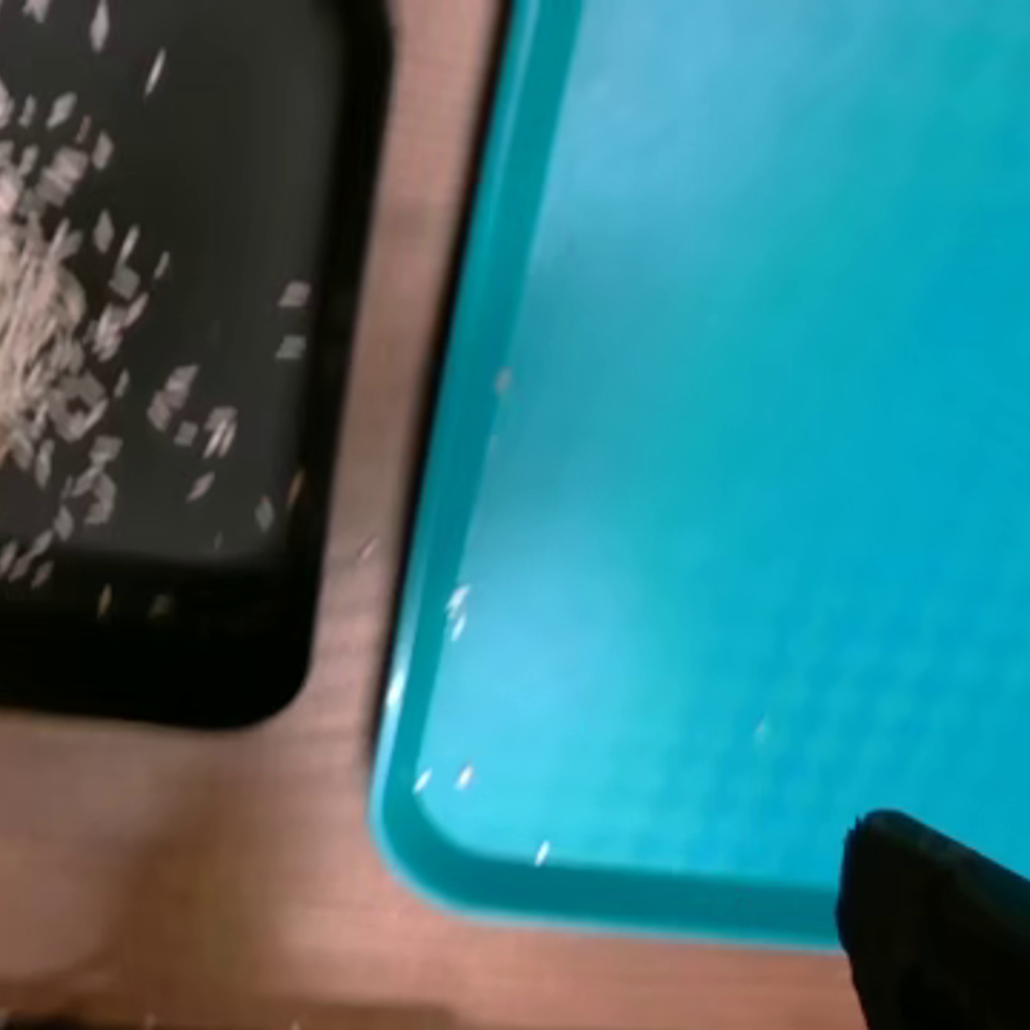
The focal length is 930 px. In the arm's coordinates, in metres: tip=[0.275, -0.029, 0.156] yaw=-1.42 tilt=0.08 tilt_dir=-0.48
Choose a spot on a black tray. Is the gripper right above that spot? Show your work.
Black tray: pixel (241, 173)
Where the gripper would land: (370, 408)
Gap right in the picture ≈ -0.030 m
Gap up in the picture ≈ 0.058 m
Picture right, in the arm's axes = (cos(yaw), sin(yaw)) = (cos(-1.42), sin(-1.42)) = (0.150, -0.989)
Picture up, in the arm's axes = (-sin(yaw), cos(yaw)) = (0.989, 0.150)
Move = gap right × picture right + gap up × picture up = -0.030 × (0.150, -0.989) + 0.058 × (0.989, 0.150) = (0.053, 0.038) m
Target = tip + move = (0.275, -0.029) + (0.053, 0.038) = (0.328, 0.009) m
Length of the move = √(0.053² + 0.038²) = 0.065 m
Lined up (within 0.02 m)? 0.065 ≥ 0.02, so no
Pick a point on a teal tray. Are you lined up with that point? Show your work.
Teal tray: pixel (865, 542)
Where the gripper would land: (370, 408)
Gap right in the picture ≈ 0.142 m
Gap up in the picture ≈ -0.040 m
Picture right, in the arm's axes = (cos(yaw), sin(yaw)) = (cos(-1.42), sin(-1.42)) = (0.150, -0.989)
Picture up, in the arm's axes = (-sin(yaw), cos(yaw)) = (0.989, 0.150)
Move = gap right × picture right + gap up × picture up = 0.142 × (0.150, -0.989) + (-0.040) × (0.989, 0.150) = (-0.018, -0.146) m
Target = tip + move = (0.275, -0.029) + (-0.018, -0.146) = (0.257, -0.175) m
Length of the move = √((-0.018)² + (-0.146)²) = 0.147 m
Lined up (within 0.02 m)? 0.147 ≥ 0.02, so no
